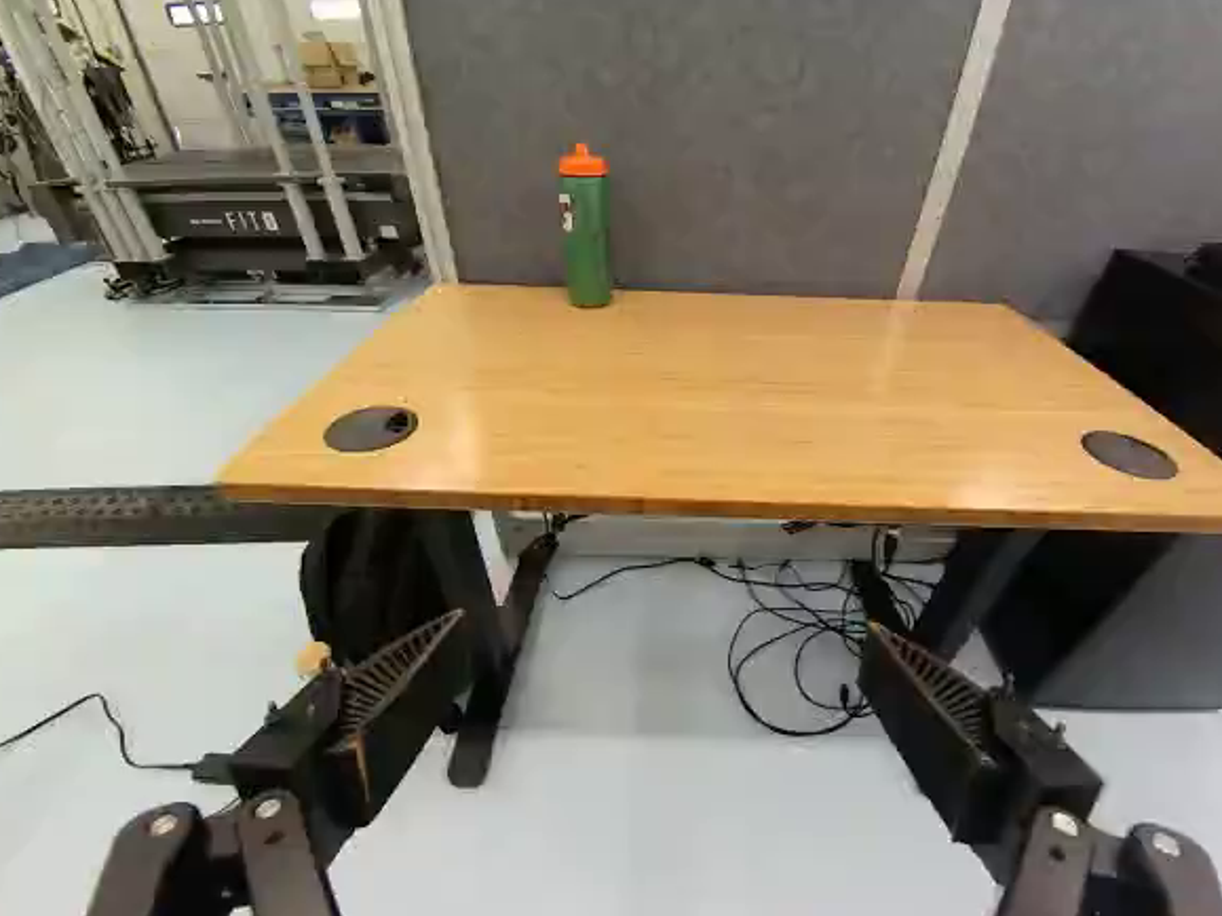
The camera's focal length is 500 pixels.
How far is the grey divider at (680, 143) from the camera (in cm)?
79.7
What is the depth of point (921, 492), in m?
0.486
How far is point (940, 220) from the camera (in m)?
0.859
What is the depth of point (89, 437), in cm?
175.5
